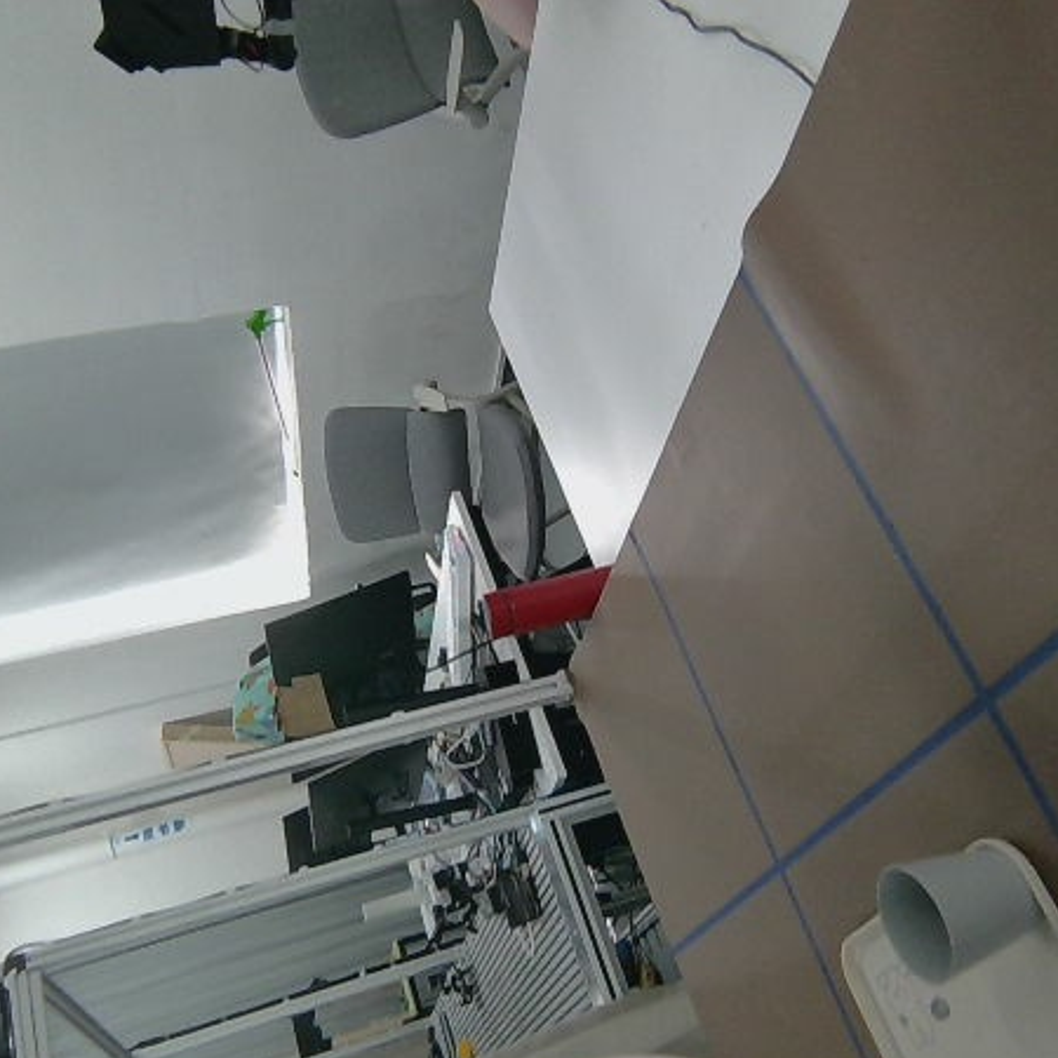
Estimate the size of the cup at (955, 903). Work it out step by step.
Actual size ≈ 10.2 cm
Edge pixels: (889, 937), (1021, 871)
Size in the image = √((1021 − 889)² + (937 − 871)²) = 148 px
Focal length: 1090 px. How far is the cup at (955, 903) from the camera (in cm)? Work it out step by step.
Distance = focal length × actual size / size in the image = 1090 × 10.2 / 148 = 75.1 cm
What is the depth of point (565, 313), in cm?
155.8
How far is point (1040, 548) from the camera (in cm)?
65.0
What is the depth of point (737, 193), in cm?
107.7
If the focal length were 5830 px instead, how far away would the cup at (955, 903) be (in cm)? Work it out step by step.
Distance = focal length × actual size / size in the image = 5830 × 10.2 / 148 = 401.8 cm
